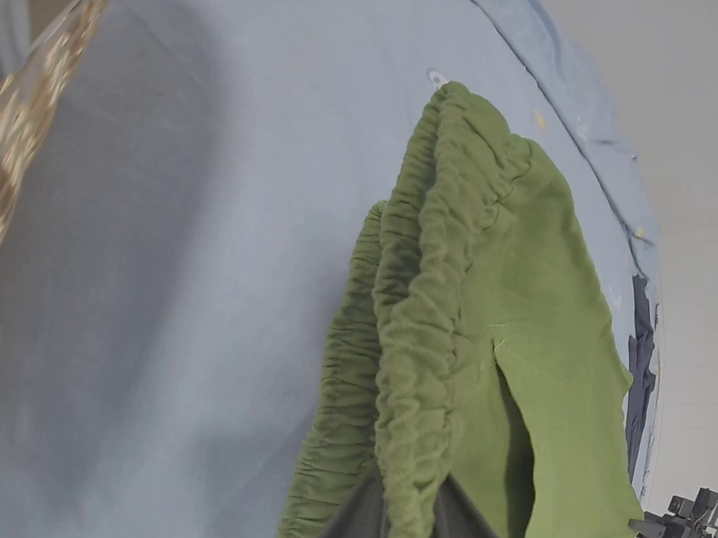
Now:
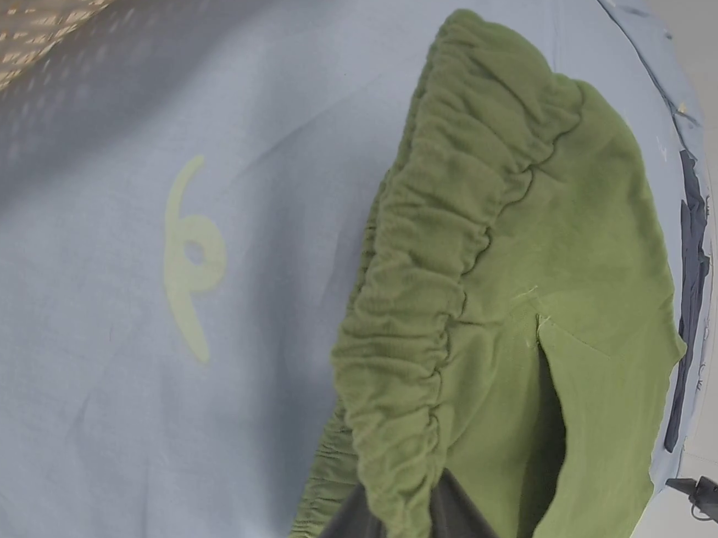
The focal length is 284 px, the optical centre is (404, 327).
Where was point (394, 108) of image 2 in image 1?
[255, 524]
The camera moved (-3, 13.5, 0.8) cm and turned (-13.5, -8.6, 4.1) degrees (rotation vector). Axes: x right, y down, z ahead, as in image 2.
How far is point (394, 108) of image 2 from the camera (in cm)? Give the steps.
Same point in image 1: (255, 524)
Lens distortion: too large to triangulate
Estimated depth: about 9.3 cm
